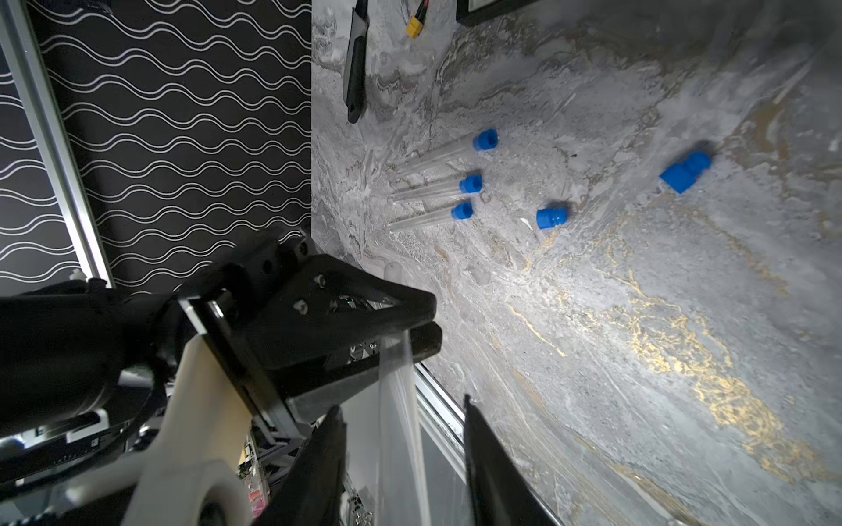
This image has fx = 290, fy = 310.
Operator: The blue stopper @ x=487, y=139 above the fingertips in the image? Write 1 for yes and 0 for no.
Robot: 1
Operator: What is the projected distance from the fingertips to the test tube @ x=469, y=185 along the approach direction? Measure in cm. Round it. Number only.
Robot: 23
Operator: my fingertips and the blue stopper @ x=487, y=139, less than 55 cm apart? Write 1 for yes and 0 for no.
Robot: 1
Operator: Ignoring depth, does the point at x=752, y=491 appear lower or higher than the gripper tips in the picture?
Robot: lower
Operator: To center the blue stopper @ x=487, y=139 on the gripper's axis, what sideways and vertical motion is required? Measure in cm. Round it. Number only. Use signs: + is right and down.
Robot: [7, -6]
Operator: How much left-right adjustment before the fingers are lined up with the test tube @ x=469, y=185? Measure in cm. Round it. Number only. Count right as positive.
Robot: 6
